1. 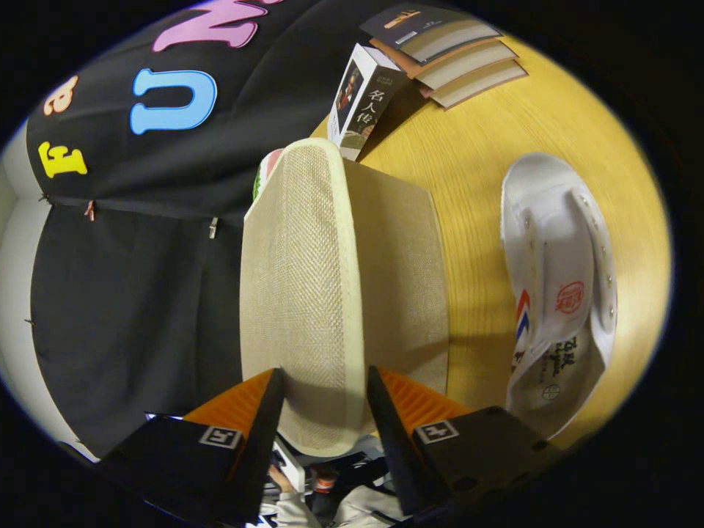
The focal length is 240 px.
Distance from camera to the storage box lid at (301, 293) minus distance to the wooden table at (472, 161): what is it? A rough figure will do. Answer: -10 centimetres
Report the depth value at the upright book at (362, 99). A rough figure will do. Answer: 25 centimetres
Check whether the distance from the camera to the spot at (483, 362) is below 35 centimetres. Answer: yep
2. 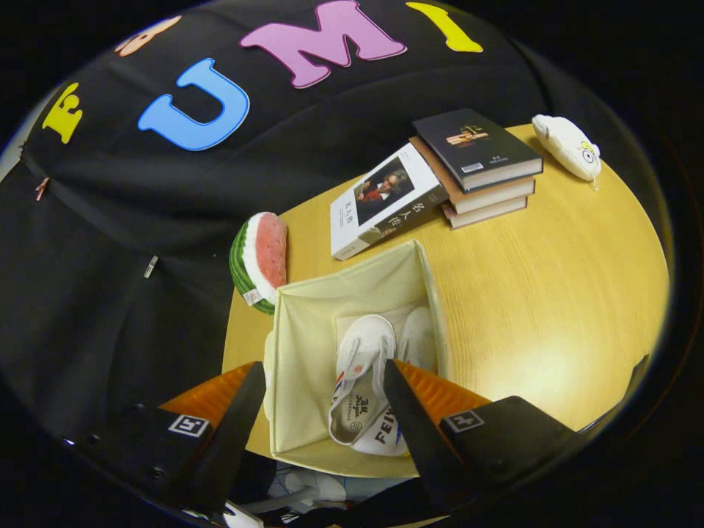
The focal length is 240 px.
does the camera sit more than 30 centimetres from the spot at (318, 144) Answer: yep
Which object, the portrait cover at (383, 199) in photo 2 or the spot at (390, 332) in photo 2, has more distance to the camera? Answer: the portrait cover at (383, 199) in photo 2
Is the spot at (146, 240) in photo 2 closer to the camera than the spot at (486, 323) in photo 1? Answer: nope
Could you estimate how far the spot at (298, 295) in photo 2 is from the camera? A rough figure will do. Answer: 32 centimetres
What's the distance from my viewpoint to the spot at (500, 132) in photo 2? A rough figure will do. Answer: 33 centimetres
